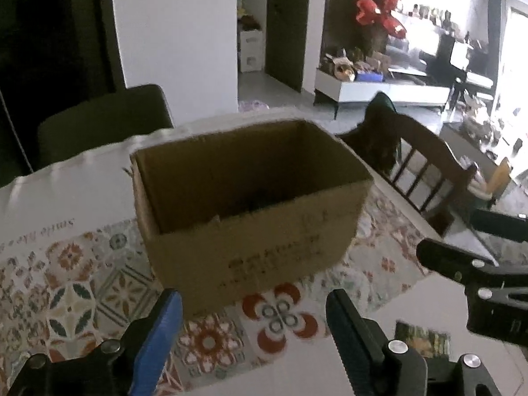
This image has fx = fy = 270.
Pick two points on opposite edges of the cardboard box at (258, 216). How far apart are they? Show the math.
Real span ≈ 19.7 cm
Edges: (236, 129), (276, 284)
Apparent span = √((276 − 236)² + (284 − 129)²) = 160 px
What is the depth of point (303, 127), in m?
0.352
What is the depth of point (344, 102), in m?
2.171
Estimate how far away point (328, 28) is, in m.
1.957
